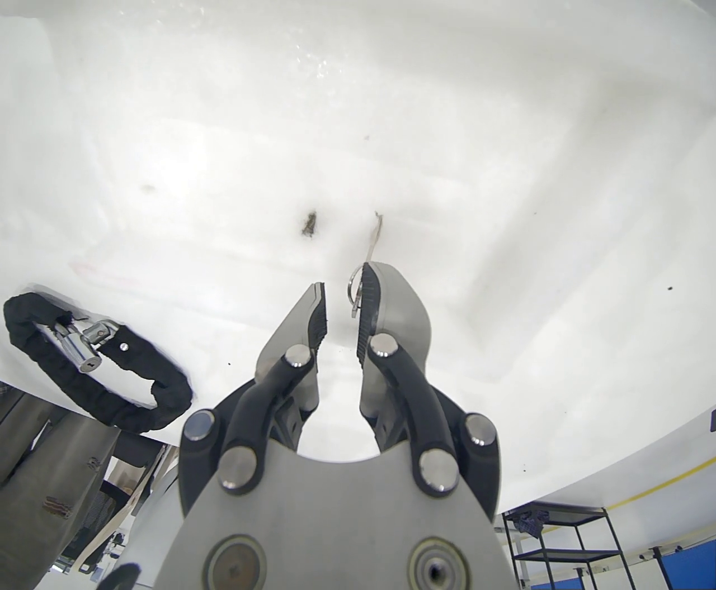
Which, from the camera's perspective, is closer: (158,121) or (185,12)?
(185,12)

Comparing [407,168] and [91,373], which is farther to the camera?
[91,373]

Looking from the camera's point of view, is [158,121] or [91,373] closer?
[158,121]

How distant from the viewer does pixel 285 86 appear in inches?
4.89

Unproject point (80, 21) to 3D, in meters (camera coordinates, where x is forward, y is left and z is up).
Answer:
(0.112, 0.133, 0.133)

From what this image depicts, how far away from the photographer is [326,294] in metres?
0.20

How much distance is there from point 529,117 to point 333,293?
0.492 ft

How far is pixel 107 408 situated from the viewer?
1.067 feet

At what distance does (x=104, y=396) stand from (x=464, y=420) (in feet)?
1.45

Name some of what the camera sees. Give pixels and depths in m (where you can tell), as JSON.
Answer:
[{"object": "thin wire ring", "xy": [374, 239]}, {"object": "shiny silver padlock", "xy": [80, 351], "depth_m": 0.221}]

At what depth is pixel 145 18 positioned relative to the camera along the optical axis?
110mm

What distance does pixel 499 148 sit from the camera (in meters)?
0.13

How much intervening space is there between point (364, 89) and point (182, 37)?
0.09 meters

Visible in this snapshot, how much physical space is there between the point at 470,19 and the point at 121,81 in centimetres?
17.1

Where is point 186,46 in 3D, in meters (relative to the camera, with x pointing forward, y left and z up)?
(0.117, 0.076, 0.114)

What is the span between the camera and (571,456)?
0.29m

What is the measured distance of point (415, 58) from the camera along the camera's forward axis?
0.11m

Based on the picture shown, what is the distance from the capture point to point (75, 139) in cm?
14.9
